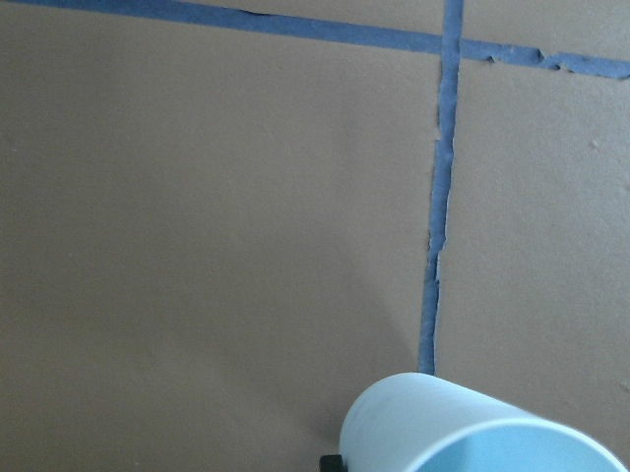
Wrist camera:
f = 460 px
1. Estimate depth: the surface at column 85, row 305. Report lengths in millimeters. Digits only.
205
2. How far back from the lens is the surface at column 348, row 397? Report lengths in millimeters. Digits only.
217
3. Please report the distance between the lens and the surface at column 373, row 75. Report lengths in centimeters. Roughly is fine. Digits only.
22
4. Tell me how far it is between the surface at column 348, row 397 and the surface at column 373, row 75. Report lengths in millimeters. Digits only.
155
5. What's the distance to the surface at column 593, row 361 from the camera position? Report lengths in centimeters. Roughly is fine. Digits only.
23
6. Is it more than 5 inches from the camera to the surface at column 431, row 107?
yes
